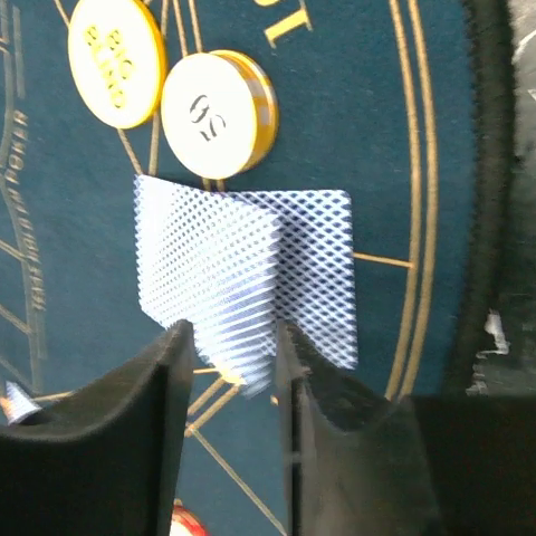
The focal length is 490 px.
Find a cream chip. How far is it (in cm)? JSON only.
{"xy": [217, 101], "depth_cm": 15.5}
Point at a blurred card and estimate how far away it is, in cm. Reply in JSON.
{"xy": [213, 262], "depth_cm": 18.2}
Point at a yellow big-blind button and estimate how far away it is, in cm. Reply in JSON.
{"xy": [117, 61], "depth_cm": 18.5}
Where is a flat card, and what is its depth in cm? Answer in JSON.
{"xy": [323, 269], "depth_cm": 16.7}
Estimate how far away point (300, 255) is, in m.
0.171
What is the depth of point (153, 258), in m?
0.208
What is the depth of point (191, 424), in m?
0.255
